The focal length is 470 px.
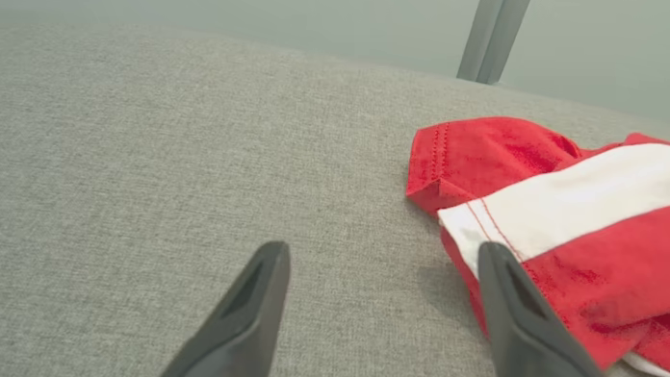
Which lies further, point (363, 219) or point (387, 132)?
point (387, 132)

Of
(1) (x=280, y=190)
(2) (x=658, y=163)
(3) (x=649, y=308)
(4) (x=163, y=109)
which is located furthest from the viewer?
(4) (x=163, y=109)

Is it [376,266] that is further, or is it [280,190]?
[280,190]

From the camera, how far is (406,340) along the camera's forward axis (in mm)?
171

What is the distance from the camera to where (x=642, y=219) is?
6.58 inches

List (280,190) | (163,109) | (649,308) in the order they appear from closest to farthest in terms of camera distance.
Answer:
(649,308)
(280,190)
(163,109)

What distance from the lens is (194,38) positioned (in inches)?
14.86

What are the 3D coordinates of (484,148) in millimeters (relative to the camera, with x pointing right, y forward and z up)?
(72, 223, 19)

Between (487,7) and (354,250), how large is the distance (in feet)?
1.890

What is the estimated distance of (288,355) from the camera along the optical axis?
16.1 centimetres

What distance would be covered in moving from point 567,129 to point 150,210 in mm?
285

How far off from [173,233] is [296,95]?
0.143 m

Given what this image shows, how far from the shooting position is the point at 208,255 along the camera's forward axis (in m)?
0.191

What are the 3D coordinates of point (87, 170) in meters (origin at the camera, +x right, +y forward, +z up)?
(-0.114, 0.224, 0.008)

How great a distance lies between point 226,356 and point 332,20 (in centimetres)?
66.5

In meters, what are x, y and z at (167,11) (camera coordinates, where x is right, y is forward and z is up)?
(-0.232, 0.691, 0.246)

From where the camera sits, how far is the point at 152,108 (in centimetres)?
27.4

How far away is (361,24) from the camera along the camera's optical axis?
0.685 metres

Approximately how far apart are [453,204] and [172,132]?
0.151 meters

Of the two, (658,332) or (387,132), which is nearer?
(658,332)

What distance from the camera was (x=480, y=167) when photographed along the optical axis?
0.720 feet

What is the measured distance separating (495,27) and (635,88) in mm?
257

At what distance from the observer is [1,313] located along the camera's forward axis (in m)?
0.162
